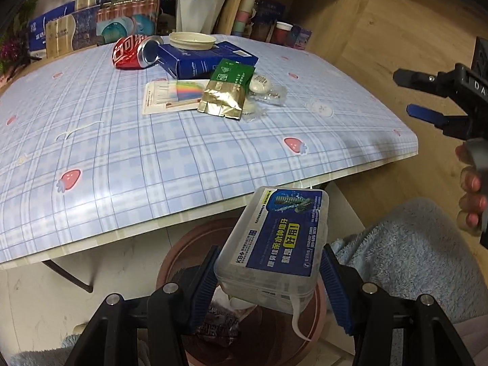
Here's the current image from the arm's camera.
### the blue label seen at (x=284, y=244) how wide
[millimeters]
37 mm

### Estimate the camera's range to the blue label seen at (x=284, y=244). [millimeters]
105 mm

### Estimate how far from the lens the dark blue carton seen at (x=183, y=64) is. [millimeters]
233 mm

